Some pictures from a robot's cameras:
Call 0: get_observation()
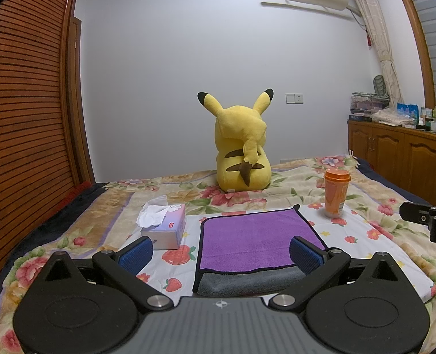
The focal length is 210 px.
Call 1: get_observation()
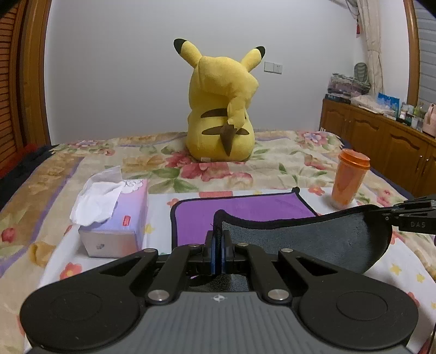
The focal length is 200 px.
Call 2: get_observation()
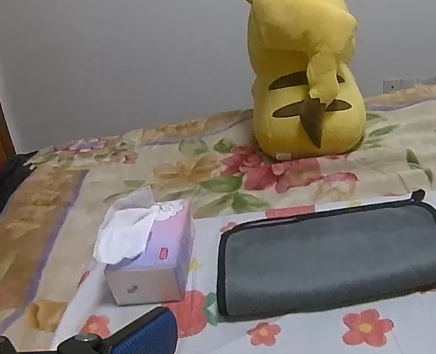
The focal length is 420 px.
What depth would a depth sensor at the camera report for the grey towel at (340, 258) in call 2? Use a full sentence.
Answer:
The camera sees the grey towel at (340, 258) in call 2 at a depth of 48.5 centimetres.
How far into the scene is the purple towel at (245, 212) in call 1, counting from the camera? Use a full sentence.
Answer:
From where the picture was taken, the purple towel at (245, 212) in call 1 is about 38.8 centimetres away.
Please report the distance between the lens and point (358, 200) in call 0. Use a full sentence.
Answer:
Measured from the camera, point (358, 200) in call 0 is 65.6 centimetres away.
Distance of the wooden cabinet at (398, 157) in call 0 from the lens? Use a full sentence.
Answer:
The depth of the wooden cabinet at (398, 157) in call 0 is 115.1 centimetres.
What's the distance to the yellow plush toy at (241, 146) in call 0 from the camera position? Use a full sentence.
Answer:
The camera depth at the yellow plush toy at (241, 146) in call 0 is 83.8 centimetres.
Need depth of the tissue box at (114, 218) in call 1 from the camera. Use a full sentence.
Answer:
The distance between the camera and the tissue box at (114, 218) in call 1 comes out to 25.8 centimetres.
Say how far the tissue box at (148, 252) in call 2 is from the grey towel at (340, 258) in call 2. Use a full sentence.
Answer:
Measured in 3D, the distance from the tissue box at (148, 252) in call 2 to the grey towel at (340, 258) in call 2 is 23.1 centimetres.
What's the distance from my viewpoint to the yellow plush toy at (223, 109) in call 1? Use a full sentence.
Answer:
The camera sees the yellow plush toy at (223, 109) in call 1 at a depth of 59.6 centimetres.
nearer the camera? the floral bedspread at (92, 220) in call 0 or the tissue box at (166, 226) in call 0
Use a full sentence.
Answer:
When the floral bedspread at (92, 220) in call 0 and the tissue box at (166, 226) in call 0 are compared by distance to the camera, the closer is the tissue box.
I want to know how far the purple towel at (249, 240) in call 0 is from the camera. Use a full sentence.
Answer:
The distance between the camera and the purple towel at (249, 240) in call 0 comes out to 49.2 centimetres.
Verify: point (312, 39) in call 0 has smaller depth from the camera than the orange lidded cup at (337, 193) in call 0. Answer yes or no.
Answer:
no
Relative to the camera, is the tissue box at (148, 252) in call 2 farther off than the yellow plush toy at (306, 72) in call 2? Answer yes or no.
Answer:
no
